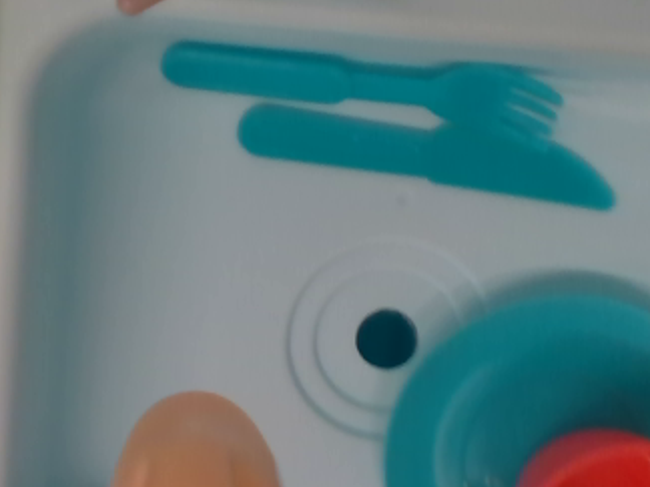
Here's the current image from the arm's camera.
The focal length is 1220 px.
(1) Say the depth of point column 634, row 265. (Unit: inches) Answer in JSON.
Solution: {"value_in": 14.1}
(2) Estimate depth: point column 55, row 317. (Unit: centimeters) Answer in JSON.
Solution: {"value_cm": 33.1}
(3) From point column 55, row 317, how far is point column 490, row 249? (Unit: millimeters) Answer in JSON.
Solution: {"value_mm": 126}
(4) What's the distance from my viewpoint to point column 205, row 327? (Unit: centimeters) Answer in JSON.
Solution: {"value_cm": 35.8}
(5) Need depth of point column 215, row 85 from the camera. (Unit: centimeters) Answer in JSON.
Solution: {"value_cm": 34.2}
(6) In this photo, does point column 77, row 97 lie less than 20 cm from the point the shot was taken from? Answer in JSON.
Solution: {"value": false}
